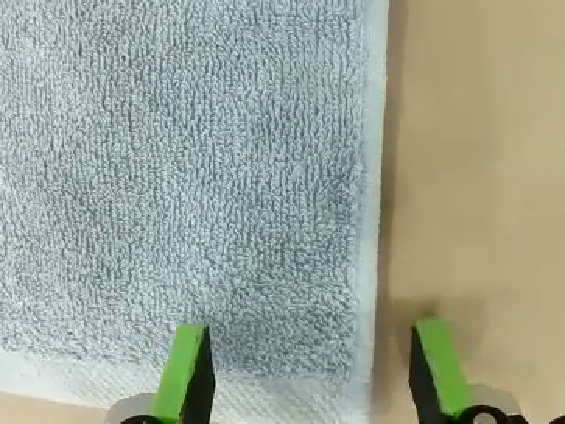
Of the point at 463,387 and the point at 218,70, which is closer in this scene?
the point at 463,387

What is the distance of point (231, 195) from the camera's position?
0.148 m

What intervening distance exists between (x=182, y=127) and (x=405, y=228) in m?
0.063

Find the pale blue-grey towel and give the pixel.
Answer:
(97, 78)

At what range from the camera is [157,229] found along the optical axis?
0.154m

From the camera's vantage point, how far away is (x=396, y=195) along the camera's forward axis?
5.58 inches

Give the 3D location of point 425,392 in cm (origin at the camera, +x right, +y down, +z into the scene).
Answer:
(3.2, 4.1, 12.2)

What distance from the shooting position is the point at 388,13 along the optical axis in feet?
0.418

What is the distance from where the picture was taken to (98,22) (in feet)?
0.451

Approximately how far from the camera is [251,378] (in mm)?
166

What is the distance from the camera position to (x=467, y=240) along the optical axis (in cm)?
14.3

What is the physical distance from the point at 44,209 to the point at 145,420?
0.258 feet

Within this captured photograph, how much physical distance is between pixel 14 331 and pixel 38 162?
0.062 metres

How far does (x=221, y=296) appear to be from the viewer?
0.517 feet

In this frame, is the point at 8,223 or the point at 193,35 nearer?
the point at 193,35

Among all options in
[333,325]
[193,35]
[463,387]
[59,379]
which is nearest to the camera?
[463,387]

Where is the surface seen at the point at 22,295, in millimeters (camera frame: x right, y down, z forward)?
(-84, 27, 168)

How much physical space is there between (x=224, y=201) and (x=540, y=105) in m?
0.085
